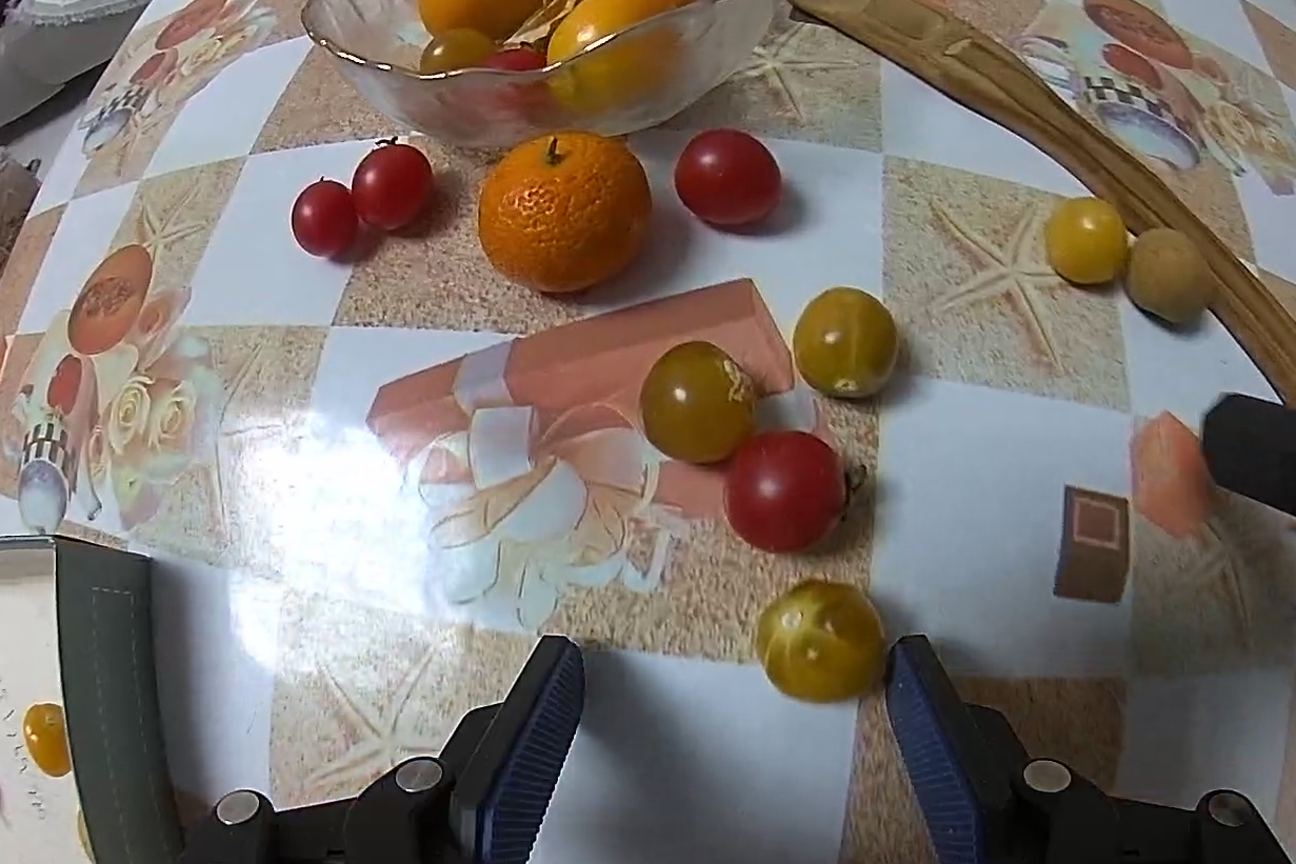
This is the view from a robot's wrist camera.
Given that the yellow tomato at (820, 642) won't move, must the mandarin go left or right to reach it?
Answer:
Right.
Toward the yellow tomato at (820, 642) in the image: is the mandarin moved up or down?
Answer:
Down.
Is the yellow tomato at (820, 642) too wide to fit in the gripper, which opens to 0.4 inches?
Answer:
Yes.
